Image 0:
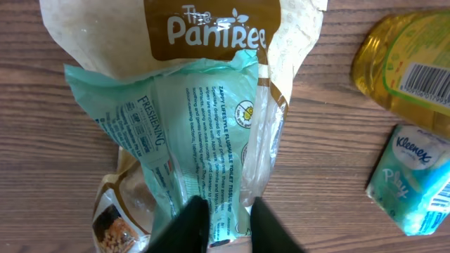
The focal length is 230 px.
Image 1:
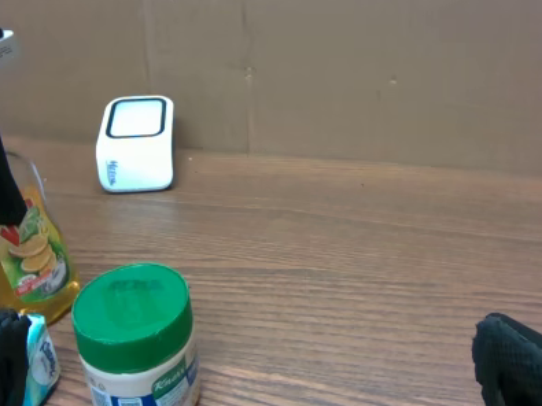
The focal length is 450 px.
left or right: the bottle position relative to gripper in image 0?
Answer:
right
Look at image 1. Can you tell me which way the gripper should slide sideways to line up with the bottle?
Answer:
left
